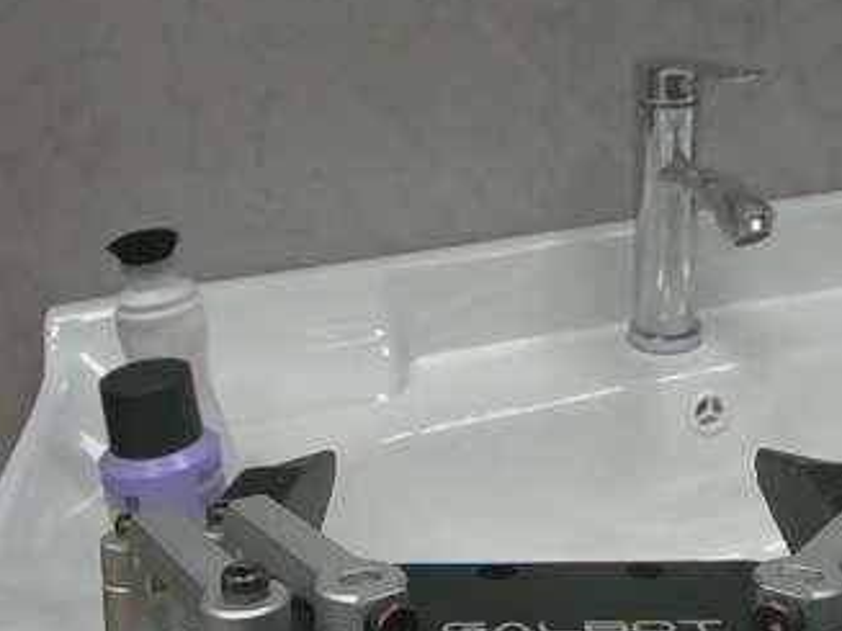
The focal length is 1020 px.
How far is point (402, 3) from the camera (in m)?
0.644
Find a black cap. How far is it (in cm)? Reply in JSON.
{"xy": [153, 433], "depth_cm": 36.1}
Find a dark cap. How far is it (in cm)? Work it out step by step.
Pixel: (142, 245)
Edge pixels: (109, 252), (176, 242)
Size in the image = sqrt((176 - 109)^2 + (252 - 242)^2) = 68 px
Actual size ≈ 3.0 cm
Depth = focal length * actual size / size in the image = 1020 * 3.0 / 68 = 45.0 cm
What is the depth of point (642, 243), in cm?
65.2
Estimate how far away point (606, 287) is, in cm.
70.0
